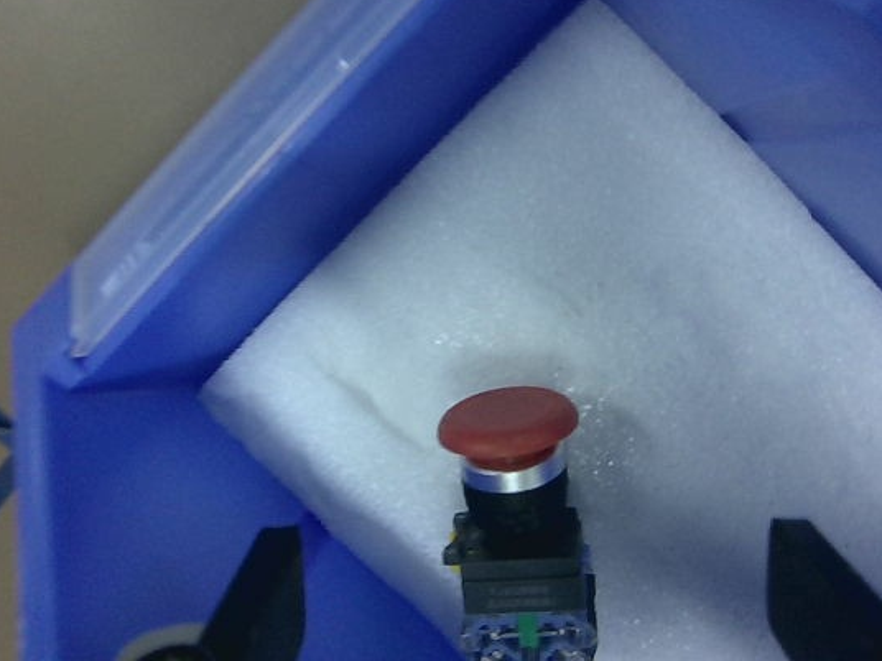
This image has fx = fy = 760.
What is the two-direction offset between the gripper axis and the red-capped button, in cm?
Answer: Left: 0.4 cm and up: 1.8 cm.
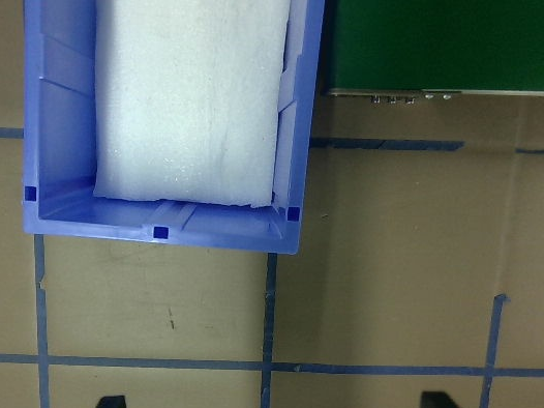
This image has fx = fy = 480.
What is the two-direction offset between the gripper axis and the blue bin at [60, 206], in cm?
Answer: Left: 15.2 cm and up: 5.3 cm.
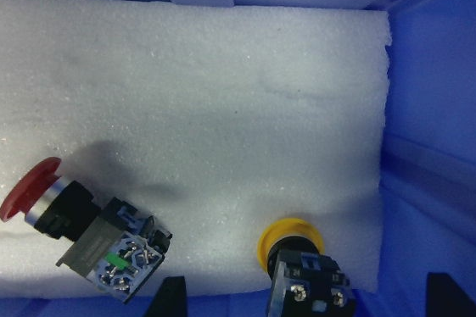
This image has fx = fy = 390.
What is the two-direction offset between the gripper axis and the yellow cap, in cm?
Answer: Left: 0.4 cm and up: 0.3 cm.
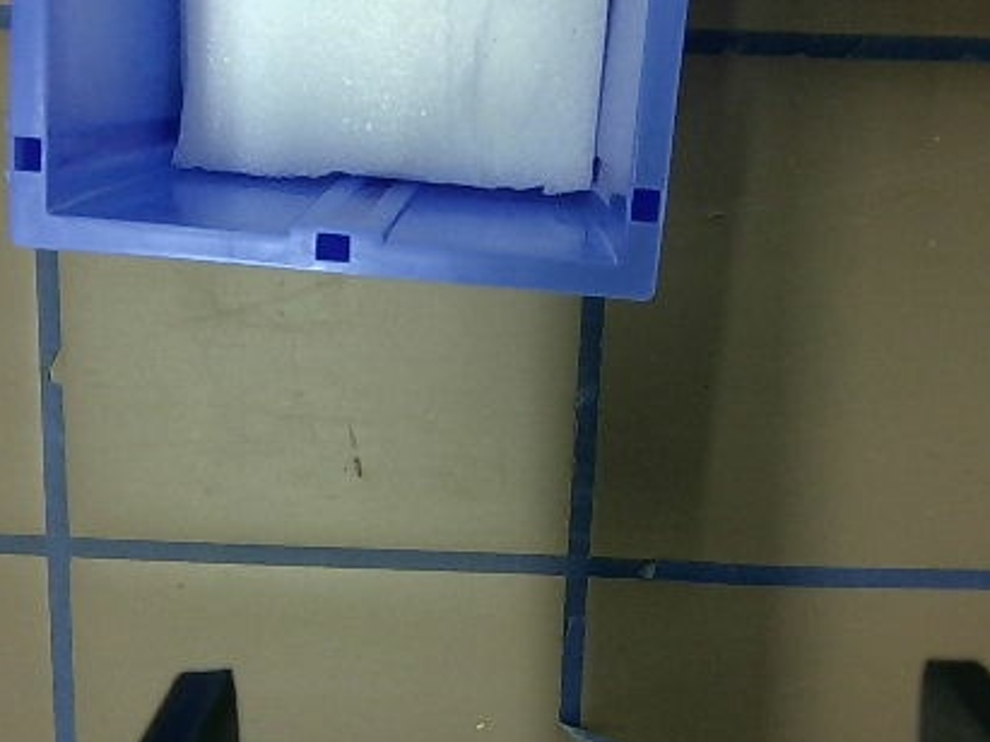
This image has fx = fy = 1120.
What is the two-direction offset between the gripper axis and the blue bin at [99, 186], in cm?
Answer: Left: 14.6 cm and up: 6.8 cm.
